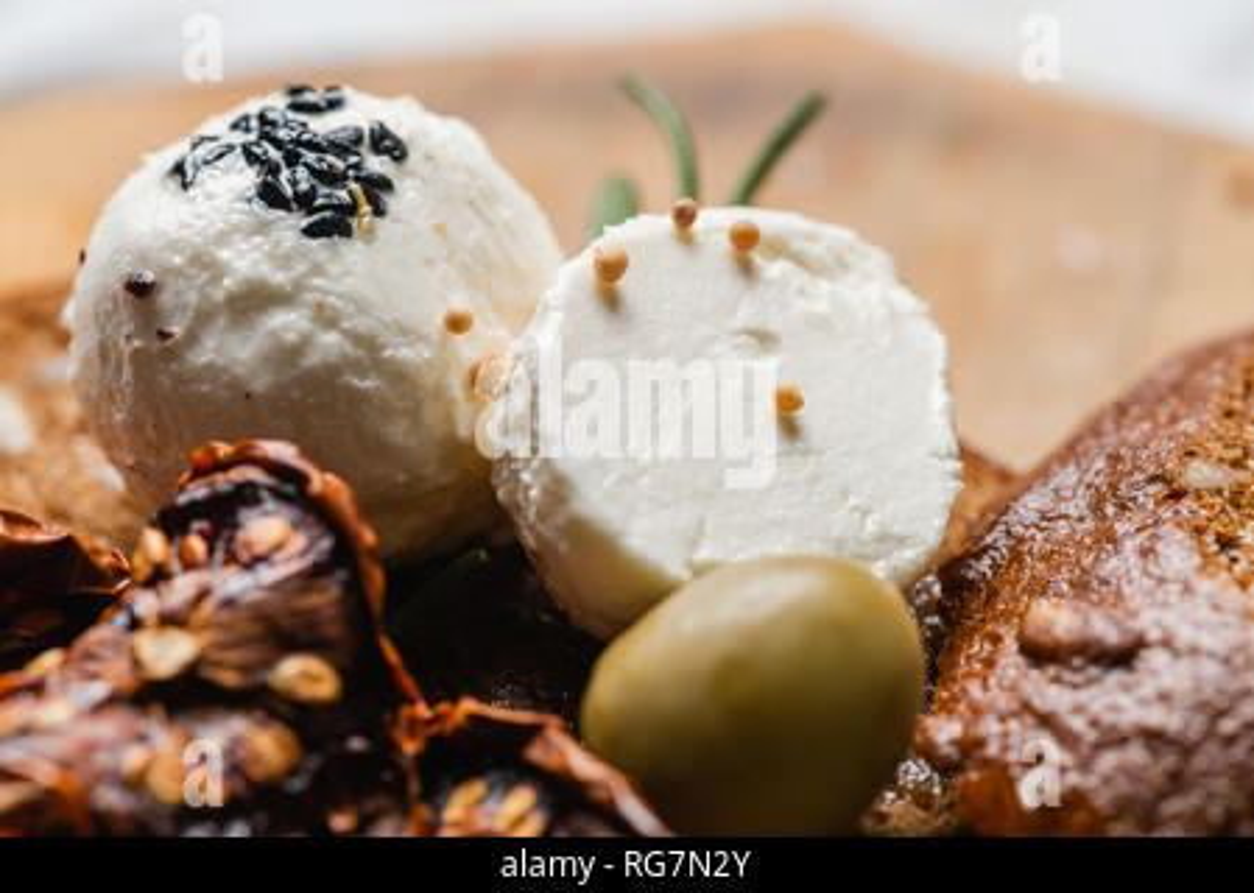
How wide is the green olive at pixel (x=761, y=699) where the fingers would close on it in cm? Number only.
2.0

Let's figure out how wide the white cheese ball at pixel (x=314, y=319) is. I need it in cm. Number only.
3.0

How much distance separates the camera from the green olive at pixel (x=761, y=699) in cm? Number only.
11.6

Please compute the straight-line distance between the green olive at pixel (x=761, y=699) and the white cheese ball at pixel (x=314, y=319). I need it in cm. Number only.
4.0

